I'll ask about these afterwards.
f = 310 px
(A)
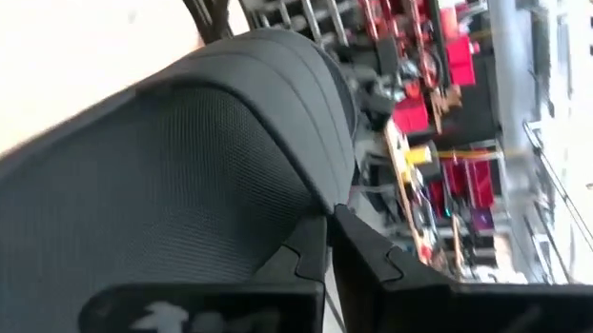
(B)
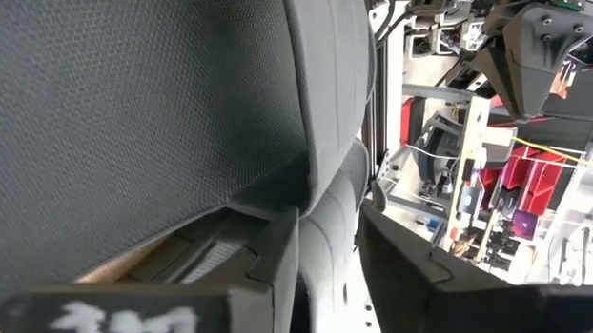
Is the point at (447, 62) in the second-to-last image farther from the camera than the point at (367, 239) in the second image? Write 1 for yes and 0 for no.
1
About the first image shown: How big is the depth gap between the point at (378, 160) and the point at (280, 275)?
2.81m.
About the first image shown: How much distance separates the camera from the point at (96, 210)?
0.10m.
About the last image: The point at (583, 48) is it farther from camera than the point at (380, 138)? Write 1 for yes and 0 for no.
0
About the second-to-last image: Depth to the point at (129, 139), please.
0.10m.
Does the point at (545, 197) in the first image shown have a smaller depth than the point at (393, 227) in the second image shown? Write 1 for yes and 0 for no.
0
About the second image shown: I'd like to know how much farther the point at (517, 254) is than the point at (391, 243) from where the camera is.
3.50m.
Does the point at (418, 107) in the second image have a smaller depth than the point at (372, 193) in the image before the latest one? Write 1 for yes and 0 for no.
1
